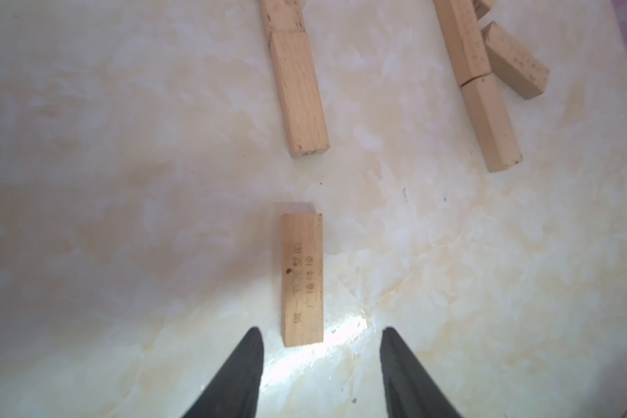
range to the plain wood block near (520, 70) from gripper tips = 27.0 cm.
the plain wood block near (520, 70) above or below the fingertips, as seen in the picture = Above.
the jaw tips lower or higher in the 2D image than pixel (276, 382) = Higher.
